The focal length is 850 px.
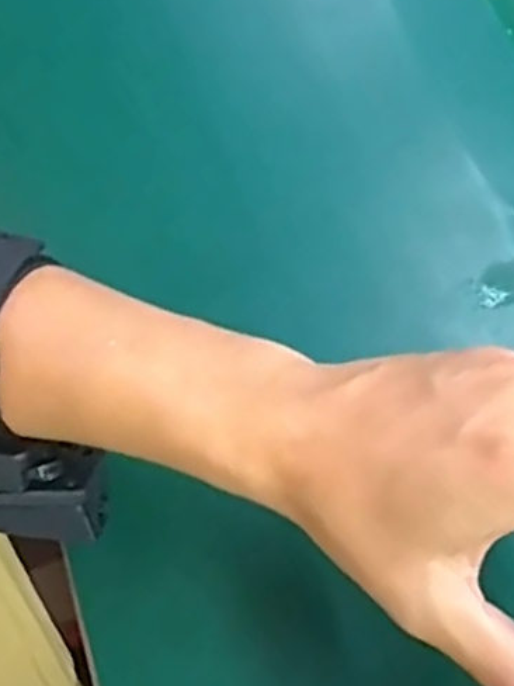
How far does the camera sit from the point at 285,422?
0.857ft

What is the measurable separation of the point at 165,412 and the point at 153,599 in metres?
0.171

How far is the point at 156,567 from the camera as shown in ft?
1.337

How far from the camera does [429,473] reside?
0.239 metres

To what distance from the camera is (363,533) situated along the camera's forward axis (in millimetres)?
249

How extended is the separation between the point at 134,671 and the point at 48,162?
0.337 metres

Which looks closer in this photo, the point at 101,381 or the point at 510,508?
the point at 510,508

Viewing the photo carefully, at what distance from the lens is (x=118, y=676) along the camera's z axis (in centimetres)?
40.0

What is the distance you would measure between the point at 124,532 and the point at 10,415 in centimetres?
13.6

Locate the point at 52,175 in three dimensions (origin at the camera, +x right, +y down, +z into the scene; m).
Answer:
(-0.137, -0.114, 0.575)

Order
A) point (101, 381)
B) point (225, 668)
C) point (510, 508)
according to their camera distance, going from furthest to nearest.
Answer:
1. point (225, 668)
2. point (101, 381)
3. point (510, 508)

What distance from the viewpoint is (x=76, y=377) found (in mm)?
278

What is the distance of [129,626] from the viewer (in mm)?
405

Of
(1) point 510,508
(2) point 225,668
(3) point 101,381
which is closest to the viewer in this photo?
(1) point 510,508

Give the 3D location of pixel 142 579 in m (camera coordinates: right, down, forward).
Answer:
(-0.053, 0.110, 0.408)

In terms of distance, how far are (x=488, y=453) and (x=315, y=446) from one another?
5.2cm

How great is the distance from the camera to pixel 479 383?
0.247 metres

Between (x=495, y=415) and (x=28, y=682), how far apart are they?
0.915 ft

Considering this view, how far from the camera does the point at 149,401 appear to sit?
0.267 m

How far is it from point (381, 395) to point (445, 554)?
0.161 feet

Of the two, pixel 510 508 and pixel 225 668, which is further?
pixel 225 668

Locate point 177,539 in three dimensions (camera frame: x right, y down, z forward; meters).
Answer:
(-0.037, 0.092, 0.407)
